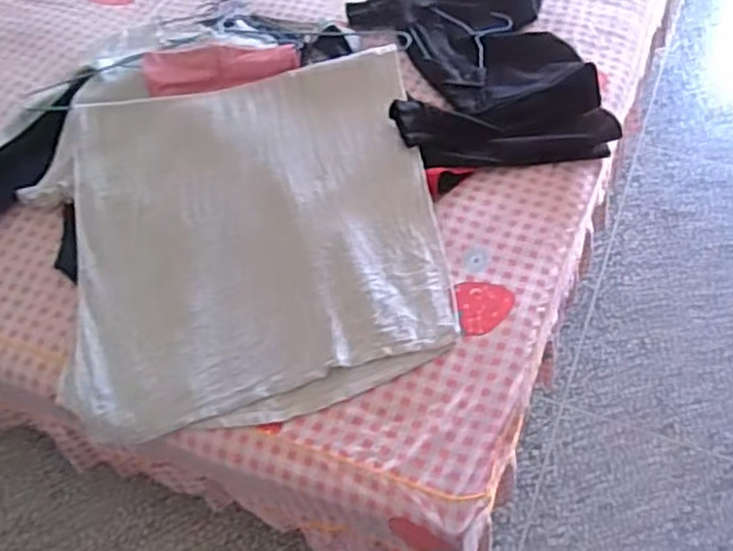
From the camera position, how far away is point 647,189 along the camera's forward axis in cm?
196.1

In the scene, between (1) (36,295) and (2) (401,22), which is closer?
(1) (36,295)

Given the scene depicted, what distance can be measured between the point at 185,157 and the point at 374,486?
72.1cm

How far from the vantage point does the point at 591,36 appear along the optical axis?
1.57m

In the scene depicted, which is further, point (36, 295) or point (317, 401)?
point (36, 295)

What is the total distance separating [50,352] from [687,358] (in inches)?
54.08

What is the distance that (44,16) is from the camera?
5.949ft

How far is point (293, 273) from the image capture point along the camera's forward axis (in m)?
1.22

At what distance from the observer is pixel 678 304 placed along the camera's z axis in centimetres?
171.5

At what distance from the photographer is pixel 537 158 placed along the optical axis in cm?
134.9

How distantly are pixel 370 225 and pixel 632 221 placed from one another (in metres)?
0.97

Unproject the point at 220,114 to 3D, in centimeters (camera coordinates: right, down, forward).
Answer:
(-28.2, -31.3, 139.5)

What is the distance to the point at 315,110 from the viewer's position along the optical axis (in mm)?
1385

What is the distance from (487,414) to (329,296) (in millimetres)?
335

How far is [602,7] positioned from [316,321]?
1055 mm

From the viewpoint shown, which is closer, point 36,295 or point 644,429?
point 36,295

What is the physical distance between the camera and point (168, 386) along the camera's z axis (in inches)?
46.29

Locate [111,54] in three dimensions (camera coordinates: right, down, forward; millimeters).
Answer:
(-554, -482, 1588)

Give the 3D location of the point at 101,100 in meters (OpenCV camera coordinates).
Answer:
(-0.540, -0.357, 1.490)

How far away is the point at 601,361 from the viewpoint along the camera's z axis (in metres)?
1.64

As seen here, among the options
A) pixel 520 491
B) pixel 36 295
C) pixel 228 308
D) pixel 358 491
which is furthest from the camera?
pixel 520 491

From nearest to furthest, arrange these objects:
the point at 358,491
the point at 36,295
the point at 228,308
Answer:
the point at 358,491, the point at 228,308, the point at 36,295

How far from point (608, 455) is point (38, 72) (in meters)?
1.58
